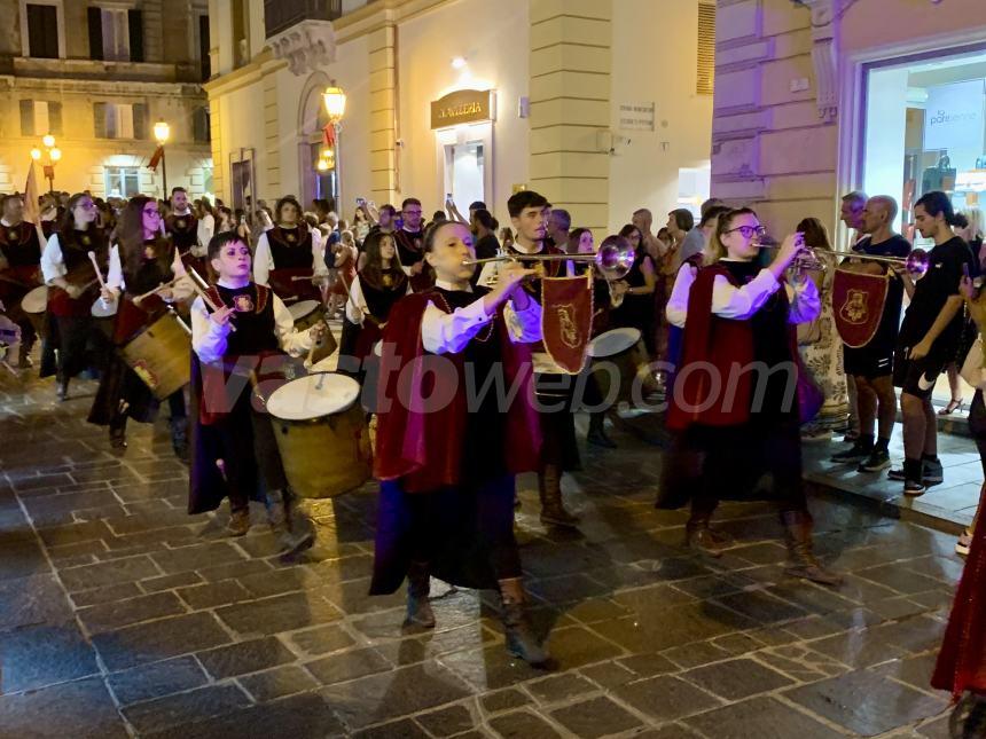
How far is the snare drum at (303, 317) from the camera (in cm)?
704.3
